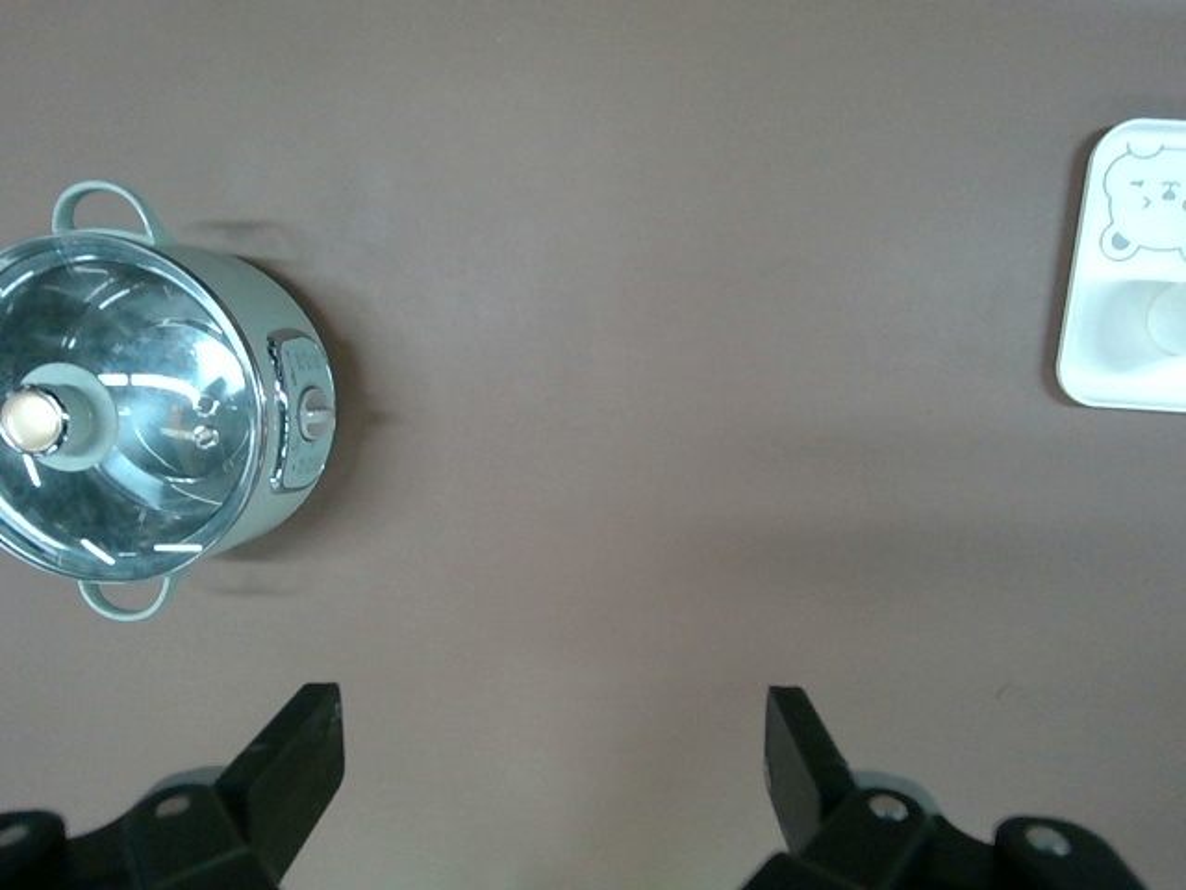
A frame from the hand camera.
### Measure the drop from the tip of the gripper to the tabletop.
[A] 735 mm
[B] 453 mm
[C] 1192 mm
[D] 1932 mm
[B]

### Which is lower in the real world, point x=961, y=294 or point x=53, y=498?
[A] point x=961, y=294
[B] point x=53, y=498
[A]

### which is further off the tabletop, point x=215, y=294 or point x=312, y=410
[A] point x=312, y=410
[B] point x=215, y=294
[B]

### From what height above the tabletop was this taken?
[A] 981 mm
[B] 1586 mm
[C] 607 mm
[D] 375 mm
[C]

